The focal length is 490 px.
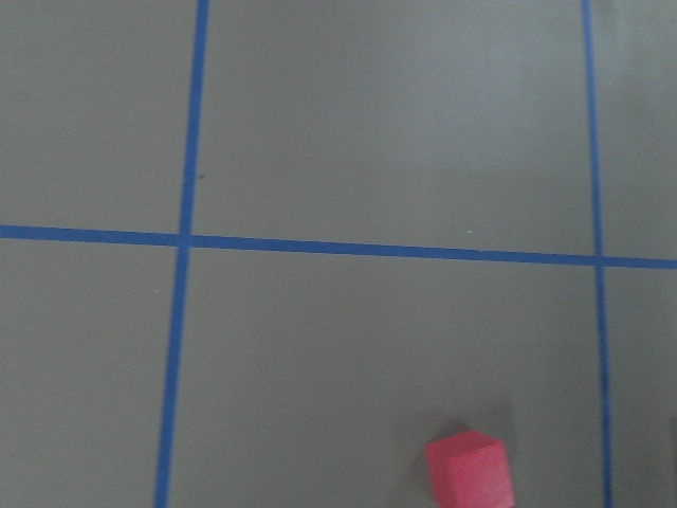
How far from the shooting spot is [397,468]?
420 mm

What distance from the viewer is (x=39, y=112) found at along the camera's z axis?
38.9 centimetres

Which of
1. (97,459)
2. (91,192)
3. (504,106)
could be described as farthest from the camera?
(504,106)

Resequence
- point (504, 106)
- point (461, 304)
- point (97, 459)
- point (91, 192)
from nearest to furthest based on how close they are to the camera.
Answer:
point (97, 459), point (91, 192), point (461, 304), point (504, 106)

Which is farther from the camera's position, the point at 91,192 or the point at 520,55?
the point at 520,55

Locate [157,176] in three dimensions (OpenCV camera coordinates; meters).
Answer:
(-0.149, -0.066, 0.404)

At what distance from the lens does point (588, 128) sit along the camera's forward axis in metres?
0.515

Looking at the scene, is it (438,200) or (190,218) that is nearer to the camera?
(190,218)

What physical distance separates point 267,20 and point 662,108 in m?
0.439

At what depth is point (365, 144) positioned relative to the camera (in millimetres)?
452

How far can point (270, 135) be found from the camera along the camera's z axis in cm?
43.2

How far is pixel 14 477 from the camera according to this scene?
13.89 inches

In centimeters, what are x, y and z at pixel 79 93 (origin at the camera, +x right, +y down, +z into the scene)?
(-21.0, -13.2, 39.8)

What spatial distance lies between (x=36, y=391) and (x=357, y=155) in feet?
1.051

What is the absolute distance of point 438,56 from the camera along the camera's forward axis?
1.584ft

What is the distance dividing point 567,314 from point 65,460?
1.482ft

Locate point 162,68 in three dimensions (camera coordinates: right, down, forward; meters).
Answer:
(-0.150, -0.160, 0.417)

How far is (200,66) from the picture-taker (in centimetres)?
42.5

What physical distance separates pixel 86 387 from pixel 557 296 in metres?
0.424

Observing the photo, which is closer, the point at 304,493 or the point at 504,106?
the point at 304,493

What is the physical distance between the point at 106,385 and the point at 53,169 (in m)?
0.174

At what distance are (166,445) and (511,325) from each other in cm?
31.8

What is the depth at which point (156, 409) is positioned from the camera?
38.2 centimetres
